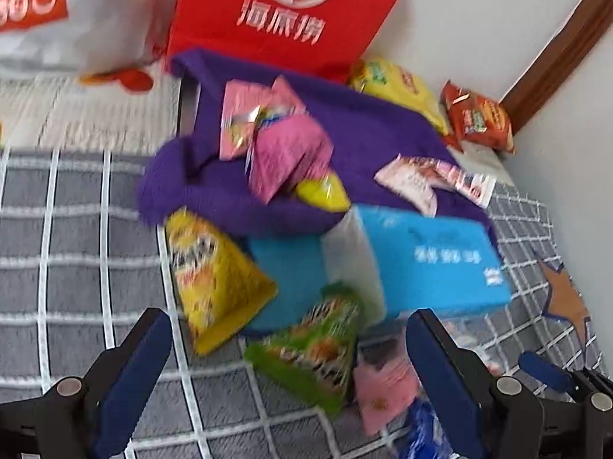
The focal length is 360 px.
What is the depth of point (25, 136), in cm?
24.2
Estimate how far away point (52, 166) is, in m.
0.23
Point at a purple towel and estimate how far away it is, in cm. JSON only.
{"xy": [369, 130], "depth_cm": 44.0}
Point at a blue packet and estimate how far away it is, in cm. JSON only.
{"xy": [424, 456], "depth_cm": 18.8}
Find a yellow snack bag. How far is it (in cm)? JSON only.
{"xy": [223, 290], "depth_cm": 20.3}
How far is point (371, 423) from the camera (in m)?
0.21
